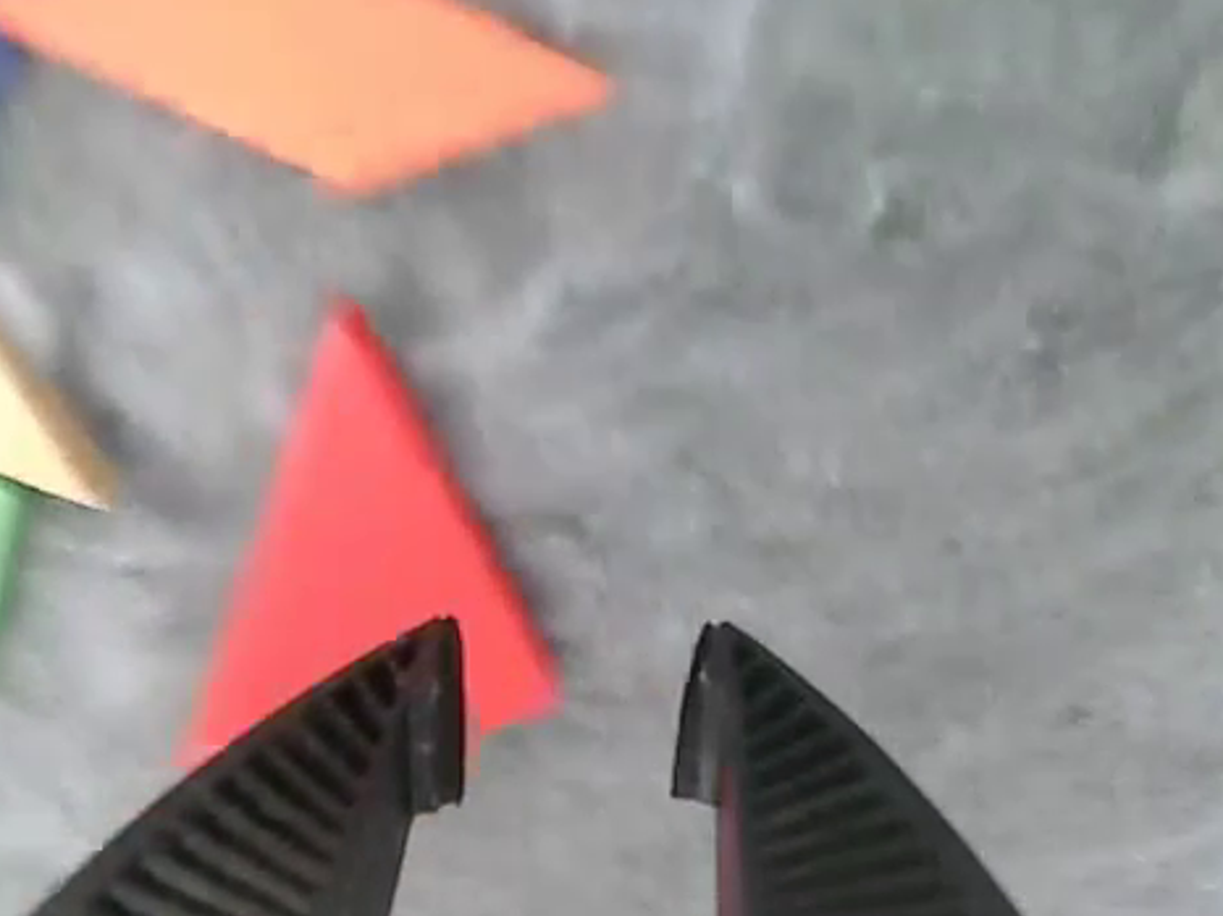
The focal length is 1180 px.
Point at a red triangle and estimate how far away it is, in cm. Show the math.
Location: (352, 552)
Edges: (255, 531), (532, 619)
Size in the image = sqrt((532 - 255)^2 + (619 - 531)^2) = 291 px
True size: about 4.4 cm
Depth = focal length * true size / size in the image = 1180 * 4.4 / 291 = 17.8 cm
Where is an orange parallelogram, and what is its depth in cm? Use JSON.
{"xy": [292, 32], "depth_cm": 14.5}
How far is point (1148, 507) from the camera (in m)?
0.178
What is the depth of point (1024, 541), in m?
0.180
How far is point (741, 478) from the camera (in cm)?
17.5
